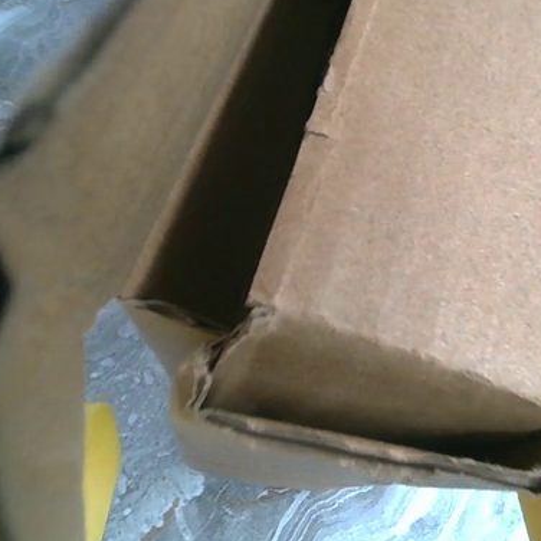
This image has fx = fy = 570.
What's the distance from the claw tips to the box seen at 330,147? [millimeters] 51 mm from the fingertips.
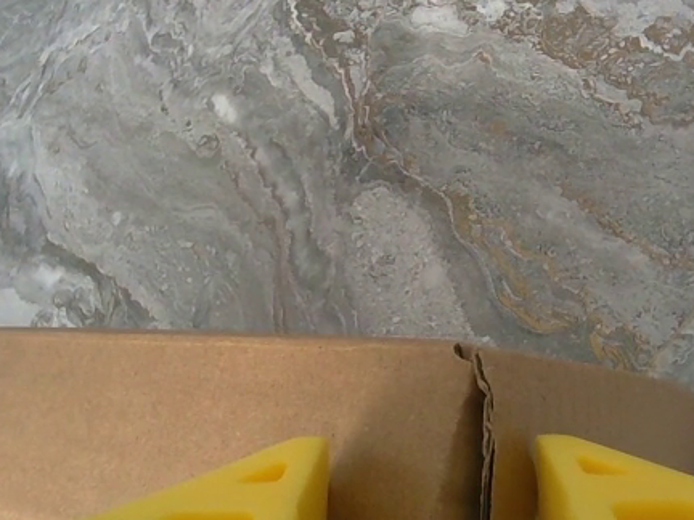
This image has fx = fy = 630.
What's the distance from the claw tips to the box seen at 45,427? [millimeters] 95 mm from the fingertips.
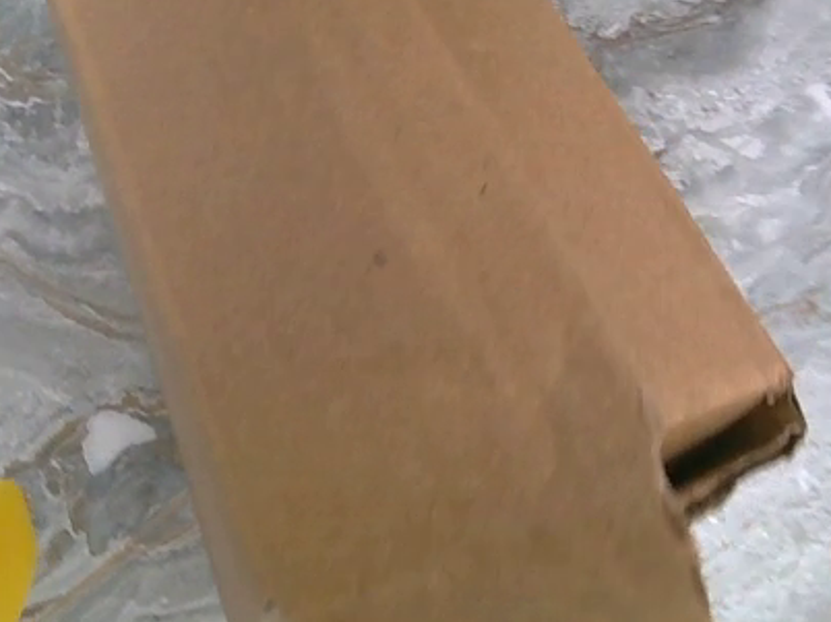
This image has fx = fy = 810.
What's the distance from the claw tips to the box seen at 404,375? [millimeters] 22 mm from the fingertips.
